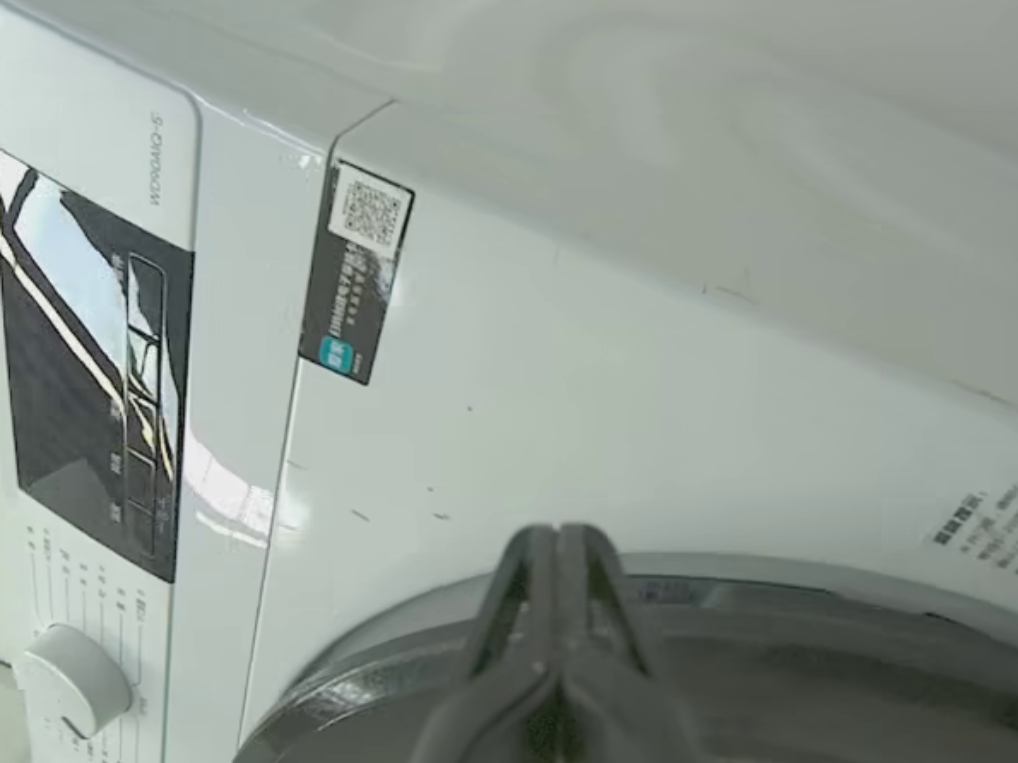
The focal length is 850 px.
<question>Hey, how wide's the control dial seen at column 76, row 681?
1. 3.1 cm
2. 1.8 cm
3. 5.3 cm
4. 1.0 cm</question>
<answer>3</answer>
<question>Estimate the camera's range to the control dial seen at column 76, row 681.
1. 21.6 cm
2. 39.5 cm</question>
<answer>2</answer>
